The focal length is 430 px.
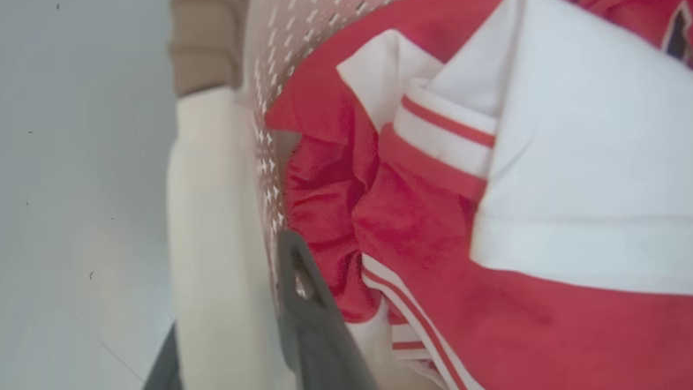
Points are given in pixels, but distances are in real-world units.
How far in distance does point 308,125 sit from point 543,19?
7.9cm

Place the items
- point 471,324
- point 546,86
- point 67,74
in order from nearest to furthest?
point 546,86 → point 471,324 → point 67,74

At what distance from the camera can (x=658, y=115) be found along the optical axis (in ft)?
0.401

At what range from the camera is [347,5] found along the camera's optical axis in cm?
14.7

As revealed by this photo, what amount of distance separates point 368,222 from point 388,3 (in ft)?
0.262

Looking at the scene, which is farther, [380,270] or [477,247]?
[380,270]

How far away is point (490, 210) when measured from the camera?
0.128 meters

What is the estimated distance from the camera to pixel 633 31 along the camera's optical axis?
18.0cm

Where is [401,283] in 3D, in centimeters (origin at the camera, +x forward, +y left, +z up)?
(15.9, -1.8, -3.1)

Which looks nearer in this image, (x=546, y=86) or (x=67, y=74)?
(x=546, y=86)

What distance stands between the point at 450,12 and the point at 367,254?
0.297 ft

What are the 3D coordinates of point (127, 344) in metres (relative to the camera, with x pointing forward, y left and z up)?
(0.193, 0.105, -0.073)

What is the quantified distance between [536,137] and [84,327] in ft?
0.662

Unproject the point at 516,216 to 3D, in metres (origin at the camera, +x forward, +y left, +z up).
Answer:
(0.126, -0.045, -0.006)

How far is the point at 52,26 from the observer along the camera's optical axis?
0.169 metres

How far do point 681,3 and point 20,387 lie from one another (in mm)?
326

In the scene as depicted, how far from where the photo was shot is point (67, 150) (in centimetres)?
17.7

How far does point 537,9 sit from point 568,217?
2.16 inches

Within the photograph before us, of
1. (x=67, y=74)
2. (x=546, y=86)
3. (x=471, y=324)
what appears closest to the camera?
(x=546, y=86)

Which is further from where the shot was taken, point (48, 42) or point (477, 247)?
point (48, 42)

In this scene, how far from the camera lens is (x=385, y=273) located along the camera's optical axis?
16.4 cm

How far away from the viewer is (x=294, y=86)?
157 mm

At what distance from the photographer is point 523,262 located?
0.129 meters
